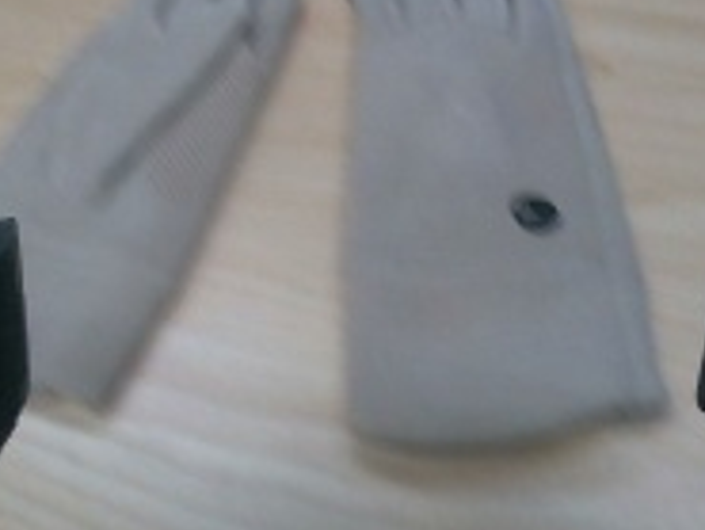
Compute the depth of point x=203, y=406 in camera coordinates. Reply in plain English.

The range from the camera to point x=203, y=406 is 0.234 metres.

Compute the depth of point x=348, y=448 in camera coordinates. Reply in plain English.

The range from the camera to point x=348, y=448 is 0.227 metres.

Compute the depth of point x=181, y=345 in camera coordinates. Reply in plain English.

The range from the camera to point x=181, y=345 is 0.246 metres.

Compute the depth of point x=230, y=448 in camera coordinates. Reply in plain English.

The range from the camera to point x=230, y=448 is 0.227 metres.

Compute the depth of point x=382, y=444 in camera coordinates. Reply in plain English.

The range from the camera to point x=382, y=444 is 0.228 metres.

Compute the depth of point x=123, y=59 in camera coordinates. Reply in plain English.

The range from the camera to point x=123, y=59 is 0.319 metres.

